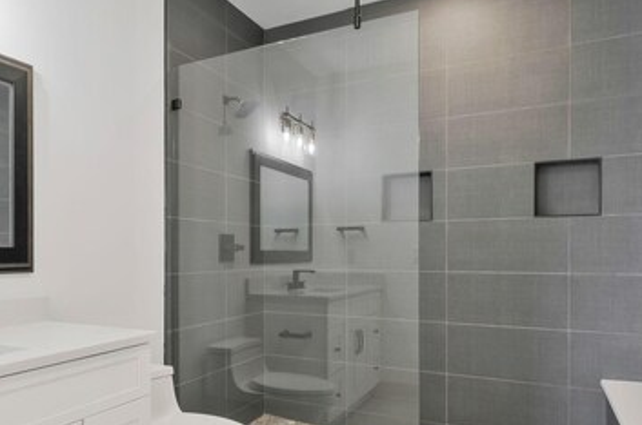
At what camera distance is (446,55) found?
3.31 meters

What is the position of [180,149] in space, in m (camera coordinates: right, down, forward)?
(-0.73, -0.32, 2.77)

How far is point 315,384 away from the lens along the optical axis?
2678 mm

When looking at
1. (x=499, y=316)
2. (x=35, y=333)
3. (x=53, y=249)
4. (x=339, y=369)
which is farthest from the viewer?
(x=499, y=316)

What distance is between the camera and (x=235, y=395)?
2804 mm

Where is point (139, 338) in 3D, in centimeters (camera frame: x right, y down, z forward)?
(-58, 40, 165)

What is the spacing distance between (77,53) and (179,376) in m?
1.59

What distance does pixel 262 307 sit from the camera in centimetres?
280

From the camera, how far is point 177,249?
2.73 metres

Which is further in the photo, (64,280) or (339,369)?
(339,369)

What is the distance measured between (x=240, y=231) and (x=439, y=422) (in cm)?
158

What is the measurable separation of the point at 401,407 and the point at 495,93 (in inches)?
69.1

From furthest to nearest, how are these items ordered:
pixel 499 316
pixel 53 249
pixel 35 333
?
pixel 499 316, pixel 53 249, pixel 35 333

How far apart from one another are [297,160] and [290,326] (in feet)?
2.72

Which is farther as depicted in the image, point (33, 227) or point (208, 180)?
point (208, 180)

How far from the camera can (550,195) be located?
313 centimetres

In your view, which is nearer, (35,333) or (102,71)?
(35,333)

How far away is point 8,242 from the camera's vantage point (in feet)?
5.75

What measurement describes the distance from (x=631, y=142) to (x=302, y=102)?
1.61m

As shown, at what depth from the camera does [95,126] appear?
7.23ft

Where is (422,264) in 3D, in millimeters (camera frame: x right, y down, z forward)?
(564, 308, 3286)

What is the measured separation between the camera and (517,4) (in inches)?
126

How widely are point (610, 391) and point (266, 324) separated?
160 centimetres
